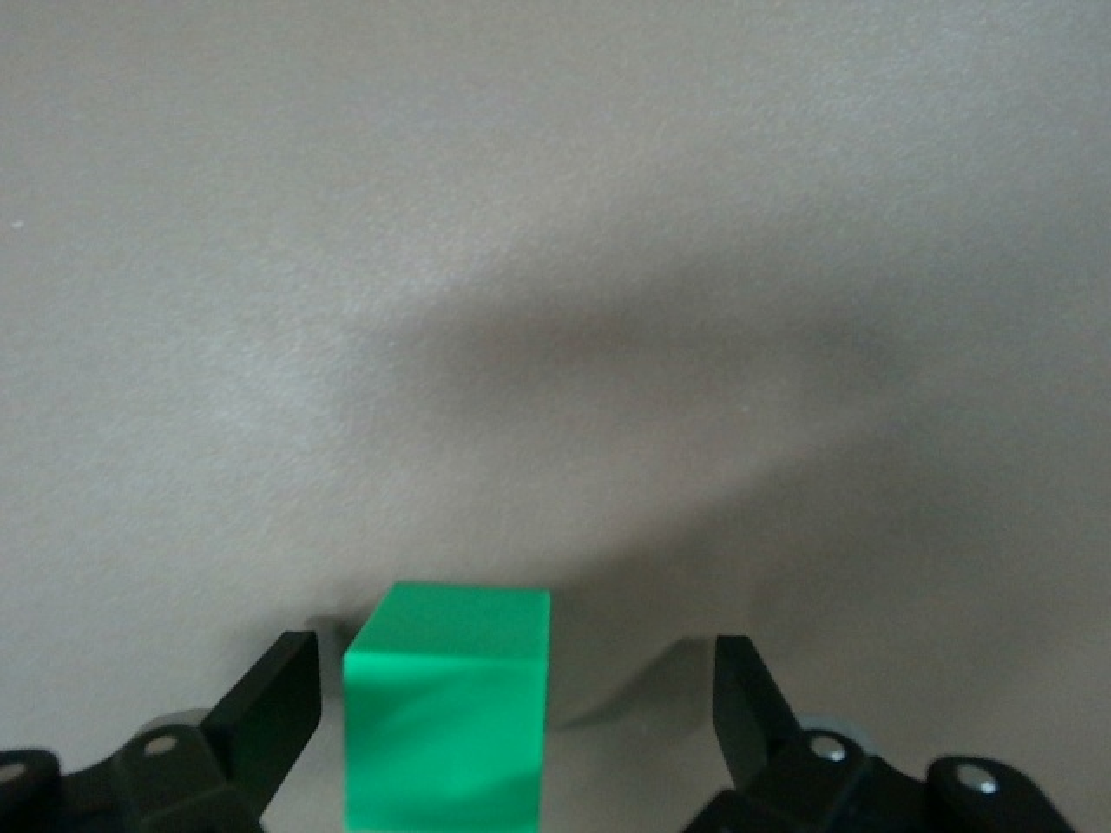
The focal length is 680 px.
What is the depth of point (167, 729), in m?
0.109
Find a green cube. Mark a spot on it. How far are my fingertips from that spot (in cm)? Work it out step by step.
Where the fingertips would meet: at (518, 678), depth ≈ 16.4 cm
Green cube: at (450, 712), depth ≈ 12.1 cm
Forward = object depth - fingertip depth = 12.1 - 16.4 = -4.3 cm
Right of the fingertips ≈ -1.0 cm
Down from the fingertips ≈ -1.0 cm
Straight-line distance = sqrt(forward^2 + right^2 + down^2) = sqrt((-4.3)^2 + (-1.0)^2 + (-1.0)^2) = 4.5 cm
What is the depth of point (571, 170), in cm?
13.7
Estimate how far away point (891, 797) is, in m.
0.100
